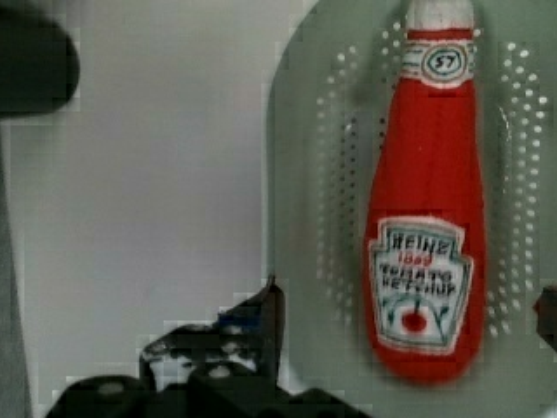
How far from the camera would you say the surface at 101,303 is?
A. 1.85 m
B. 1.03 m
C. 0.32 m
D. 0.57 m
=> C. 0.32 m
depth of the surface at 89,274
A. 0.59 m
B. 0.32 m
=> B. 0.32 m
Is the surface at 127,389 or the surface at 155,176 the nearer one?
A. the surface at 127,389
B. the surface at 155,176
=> A. the surface at 127,389
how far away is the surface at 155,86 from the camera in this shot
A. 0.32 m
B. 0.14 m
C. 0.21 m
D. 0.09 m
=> A. 0.32 m
